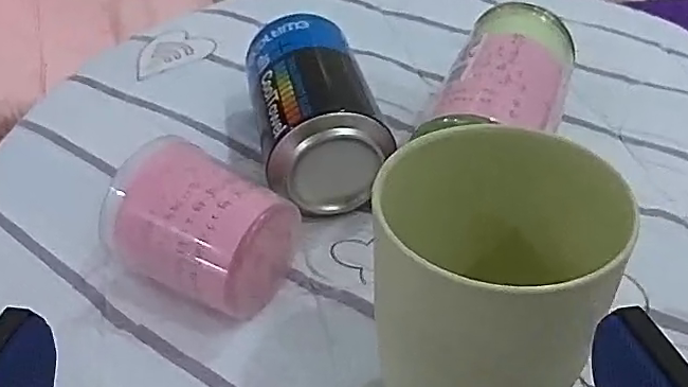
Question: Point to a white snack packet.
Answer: not visible

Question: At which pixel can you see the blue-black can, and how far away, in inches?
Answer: [319, 118], 12 inches

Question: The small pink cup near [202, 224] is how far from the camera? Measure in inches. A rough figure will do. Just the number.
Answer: 10

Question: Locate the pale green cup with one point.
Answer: [499, 293]

